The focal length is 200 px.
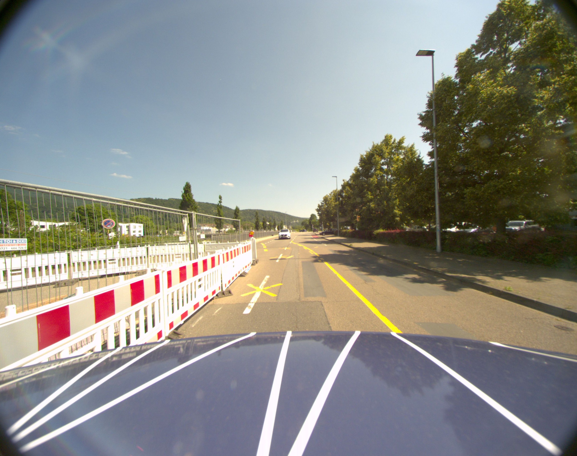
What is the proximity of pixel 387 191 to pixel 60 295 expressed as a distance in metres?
22.8

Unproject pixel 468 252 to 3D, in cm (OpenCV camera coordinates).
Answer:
(779, 95, 881)

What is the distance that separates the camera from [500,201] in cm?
755

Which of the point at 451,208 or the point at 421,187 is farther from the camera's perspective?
the point at 421,187

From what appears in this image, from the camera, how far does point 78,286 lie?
6.88m

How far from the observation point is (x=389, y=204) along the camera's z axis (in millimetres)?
19416

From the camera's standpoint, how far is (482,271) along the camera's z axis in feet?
22.2

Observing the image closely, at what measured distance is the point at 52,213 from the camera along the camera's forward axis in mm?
2030

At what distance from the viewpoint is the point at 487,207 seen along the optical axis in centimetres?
765

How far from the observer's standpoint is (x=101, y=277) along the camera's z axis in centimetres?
740

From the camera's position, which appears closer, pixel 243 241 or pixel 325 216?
pixel 243 241

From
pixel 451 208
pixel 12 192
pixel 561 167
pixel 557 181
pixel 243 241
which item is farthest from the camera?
pixel 12 192

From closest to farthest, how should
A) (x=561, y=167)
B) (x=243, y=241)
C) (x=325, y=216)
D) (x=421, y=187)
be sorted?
(x=561, y=167)
(x=421, y=187)
(x=243, y=241)
(x=325, y=216)

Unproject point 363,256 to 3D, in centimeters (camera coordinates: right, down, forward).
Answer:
(435, 153, 1193)

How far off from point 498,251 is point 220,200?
81.2 ft

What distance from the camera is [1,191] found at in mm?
59584

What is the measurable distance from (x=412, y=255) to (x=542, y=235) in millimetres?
4564

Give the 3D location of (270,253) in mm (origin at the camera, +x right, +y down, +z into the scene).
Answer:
(-1341, 1635, 14184)

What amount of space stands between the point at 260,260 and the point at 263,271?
3.12 meters

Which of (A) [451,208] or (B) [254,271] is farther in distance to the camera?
(A) [451,208]

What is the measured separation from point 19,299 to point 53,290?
2.44ft

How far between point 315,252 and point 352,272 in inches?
248

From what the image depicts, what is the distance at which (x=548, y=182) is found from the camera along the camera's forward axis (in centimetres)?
721
